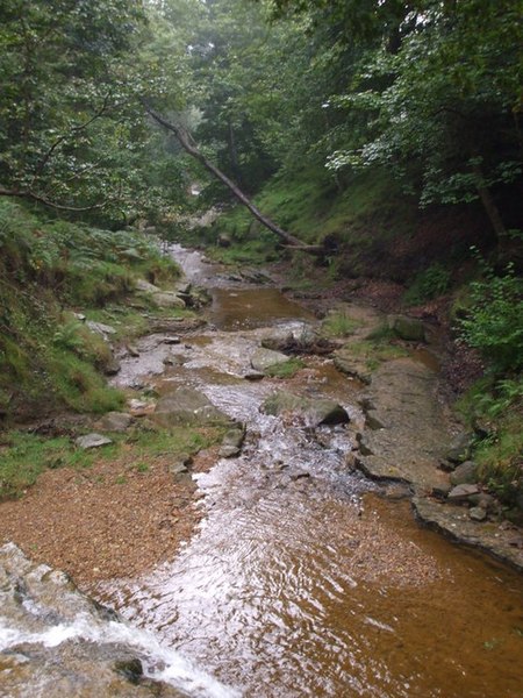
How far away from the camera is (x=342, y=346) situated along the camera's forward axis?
40.1ft

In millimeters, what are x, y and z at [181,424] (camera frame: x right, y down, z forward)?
(-1314, 1237, 8234)

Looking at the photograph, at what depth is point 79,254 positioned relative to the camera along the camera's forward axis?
40.8ft

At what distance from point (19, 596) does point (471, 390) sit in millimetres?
7120

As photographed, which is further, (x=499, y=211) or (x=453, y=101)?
(x=499, y=211)

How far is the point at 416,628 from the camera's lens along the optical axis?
4.20m

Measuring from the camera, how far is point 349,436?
7938 millimetres

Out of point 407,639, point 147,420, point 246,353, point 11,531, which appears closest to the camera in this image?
point 407,639

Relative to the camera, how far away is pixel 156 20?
1060 inches

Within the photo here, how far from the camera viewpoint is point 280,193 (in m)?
27.3

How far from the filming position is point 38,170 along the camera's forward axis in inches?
265

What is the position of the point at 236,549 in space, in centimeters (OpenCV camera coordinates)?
(-27, 214, 532)

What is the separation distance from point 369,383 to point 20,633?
7576 millimetres

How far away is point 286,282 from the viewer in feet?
68.0

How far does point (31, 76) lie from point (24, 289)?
3592mm

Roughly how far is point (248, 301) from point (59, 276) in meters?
7.24

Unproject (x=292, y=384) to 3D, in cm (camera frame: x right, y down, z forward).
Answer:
(63, 73, 1026)

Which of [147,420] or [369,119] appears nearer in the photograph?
[147,420]

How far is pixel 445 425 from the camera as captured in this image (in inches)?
311

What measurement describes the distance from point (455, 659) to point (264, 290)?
1667 cm

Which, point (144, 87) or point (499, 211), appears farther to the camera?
point (499, 211)

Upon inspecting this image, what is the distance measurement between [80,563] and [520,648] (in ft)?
13.3

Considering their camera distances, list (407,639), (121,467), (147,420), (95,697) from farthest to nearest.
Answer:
(147,420), (121,467), (407,639), (95,697)
